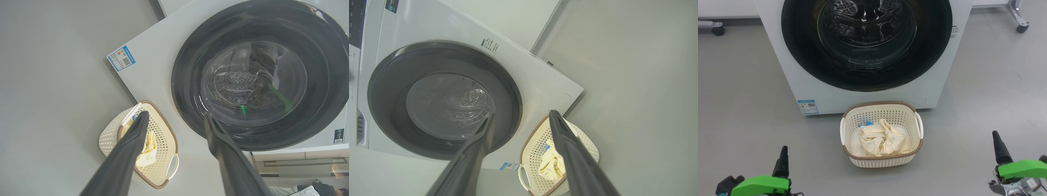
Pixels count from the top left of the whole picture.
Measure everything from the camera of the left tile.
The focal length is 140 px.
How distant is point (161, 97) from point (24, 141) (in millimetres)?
391

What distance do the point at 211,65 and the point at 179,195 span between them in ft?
2.52

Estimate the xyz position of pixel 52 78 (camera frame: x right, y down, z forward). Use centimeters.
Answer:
(-38.0, -5.9, 44.1)

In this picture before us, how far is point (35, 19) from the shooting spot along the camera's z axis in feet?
1.43

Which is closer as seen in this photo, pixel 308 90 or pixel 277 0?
pixel 277 0

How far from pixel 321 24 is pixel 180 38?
0.33 meters

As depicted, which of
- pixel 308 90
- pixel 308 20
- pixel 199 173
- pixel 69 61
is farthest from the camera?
pixel 199 173

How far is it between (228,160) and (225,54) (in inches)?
15.87

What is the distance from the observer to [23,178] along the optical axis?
0.32 m

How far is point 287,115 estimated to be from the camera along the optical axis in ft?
1.42

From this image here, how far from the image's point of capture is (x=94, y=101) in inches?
21.39

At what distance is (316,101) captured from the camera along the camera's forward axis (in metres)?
0.38

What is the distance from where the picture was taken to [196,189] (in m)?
1.01

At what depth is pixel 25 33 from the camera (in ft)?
1.33

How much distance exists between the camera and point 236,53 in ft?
1.36

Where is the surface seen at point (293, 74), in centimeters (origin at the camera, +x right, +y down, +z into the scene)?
(33.1, -6.6, 39.0)

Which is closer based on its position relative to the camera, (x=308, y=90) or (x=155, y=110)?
(x=308, y=90)

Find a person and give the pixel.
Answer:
(325, 194)
